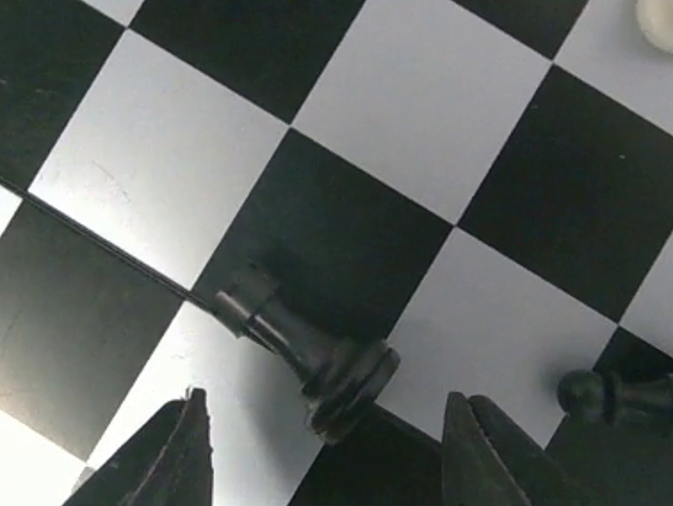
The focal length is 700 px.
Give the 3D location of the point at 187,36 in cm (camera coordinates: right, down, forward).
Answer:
(-2.4, -3.6, 11.1)

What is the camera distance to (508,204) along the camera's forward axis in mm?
115

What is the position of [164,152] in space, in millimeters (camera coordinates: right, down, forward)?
(-28, -16, 112)

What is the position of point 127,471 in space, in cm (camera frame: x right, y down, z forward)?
(-2.1, 2.2, 7.0)

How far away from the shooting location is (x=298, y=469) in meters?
0.116

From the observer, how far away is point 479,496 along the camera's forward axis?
78mm

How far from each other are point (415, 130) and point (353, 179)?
0.013 meters

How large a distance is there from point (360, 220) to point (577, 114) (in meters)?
0.040

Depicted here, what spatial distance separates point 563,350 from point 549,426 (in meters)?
0.013

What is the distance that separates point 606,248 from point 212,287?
0.065 metres

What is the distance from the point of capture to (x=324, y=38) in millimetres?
112

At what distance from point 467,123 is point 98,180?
0.200 ft

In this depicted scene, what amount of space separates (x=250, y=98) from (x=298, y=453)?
0.191 ft

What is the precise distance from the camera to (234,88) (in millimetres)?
112

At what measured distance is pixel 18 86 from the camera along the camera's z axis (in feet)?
0.362

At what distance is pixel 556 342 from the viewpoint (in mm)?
117

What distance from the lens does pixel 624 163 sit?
0.116 meters

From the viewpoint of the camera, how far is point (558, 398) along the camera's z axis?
0.114 metres
